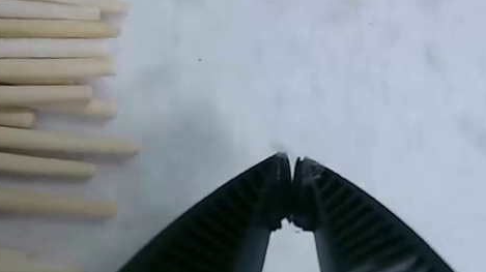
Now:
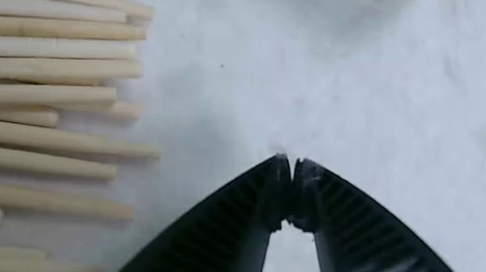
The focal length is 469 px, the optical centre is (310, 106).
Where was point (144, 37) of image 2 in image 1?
[119, 34]
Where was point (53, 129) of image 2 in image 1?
[29, 130]
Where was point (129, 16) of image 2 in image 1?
[102, 12]
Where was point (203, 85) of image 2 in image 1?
[181, 80]
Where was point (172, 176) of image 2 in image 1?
[152, 173]
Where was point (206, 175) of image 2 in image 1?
[187, 171]
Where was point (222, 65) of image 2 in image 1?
[200, 60]
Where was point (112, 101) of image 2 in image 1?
[88, 100]
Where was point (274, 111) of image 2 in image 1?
[254, 104]
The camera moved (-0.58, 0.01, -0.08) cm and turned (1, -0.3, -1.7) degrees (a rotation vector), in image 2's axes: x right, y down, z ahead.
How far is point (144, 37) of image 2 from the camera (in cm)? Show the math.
Match in image 1: (119, 34)
Lens distortion: small
With the camera's turn undone = (119, 34) rotated by (-1, 0.3, 1.7) degrees = (124, 37)
Parallax in x = 124 - 144 = -20 px
Pixels from centre = 124 - 310 = -186 px
Depth = (focal length * move right - pixels from centre * move ahead) / parallax = (469 * (-0.58) - (-186) * (-0.08)) / (-20) = (-272.02 - 14.88) / (-20) = -286.9 / (-20) = 14.3 cm
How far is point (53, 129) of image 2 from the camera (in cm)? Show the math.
Match in image 1: (29, 130)
Lens distortion: small
With the camera's turn undone = (29, 130) rotated by (-1, 0.3, 1.7) degrees = (31, 130)
Parallax in x = 31 - 53 = -22 px
Pixels from centre = 31 - 310 = -279 px
Depth = (focal length * move right - pixels from centre * move ahead) / parallax = (469 * (-0.58) - (-279) * (-0.08)) / (-22) = (-272.02 - 22.32) / (-22) = -294.34 / (-22) = 13.4 cm
